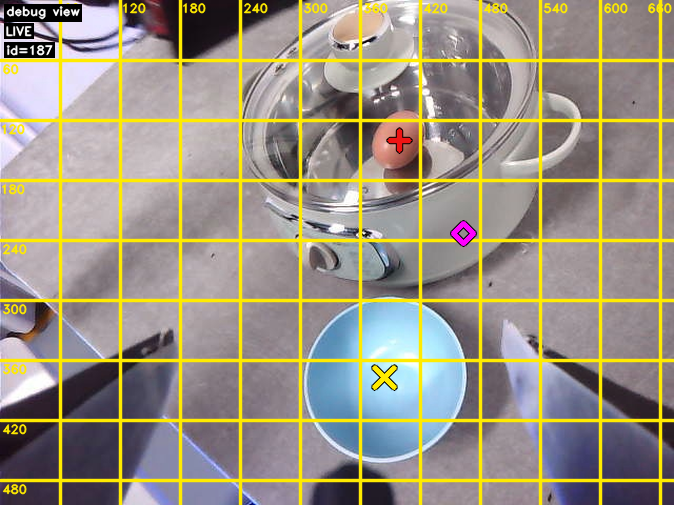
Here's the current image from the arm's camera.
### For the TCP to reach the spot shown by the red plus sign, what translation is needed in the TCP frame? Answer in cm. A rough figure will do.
5 centimeters to the right, 1 centimeter up and 31 centimeters forward in the hand's frame.

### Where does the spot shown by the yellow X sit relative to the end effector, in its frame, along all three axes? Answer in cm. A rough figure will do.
Shift 3 centimeters to the right, 17 centimeters down and 21 centimeters forward.

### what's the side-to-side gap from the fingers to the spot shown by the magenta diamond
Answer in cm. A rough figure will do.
It comes to 9 centimeters to the right.

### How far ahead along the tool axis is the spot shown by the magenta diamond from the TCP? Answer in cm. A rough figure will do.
Roughly 22 centimeters.

